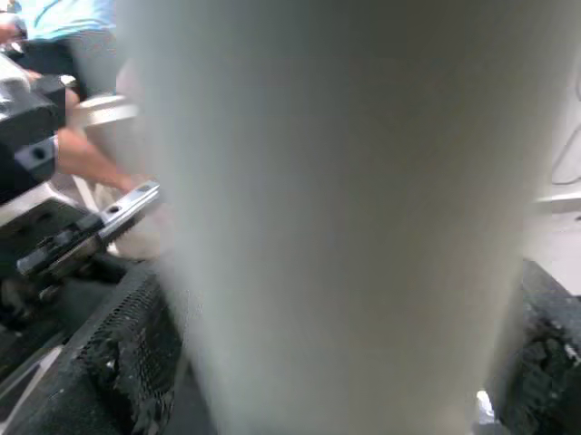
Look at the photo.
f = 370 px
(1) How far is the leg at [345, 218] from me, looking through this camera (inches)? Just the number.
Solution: 1.8
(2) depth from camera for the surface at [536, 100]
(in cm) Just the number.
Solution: 4.1
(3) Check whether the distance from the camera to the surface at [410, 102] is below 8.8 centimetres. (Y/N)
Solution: Y
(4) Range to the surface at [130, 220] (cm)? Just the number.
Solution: 16.5
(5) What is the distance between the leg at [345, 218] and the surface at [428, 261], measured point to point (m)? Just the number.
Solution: 0.013
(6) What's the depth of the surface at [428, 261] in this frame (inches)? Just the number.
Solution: 1.9
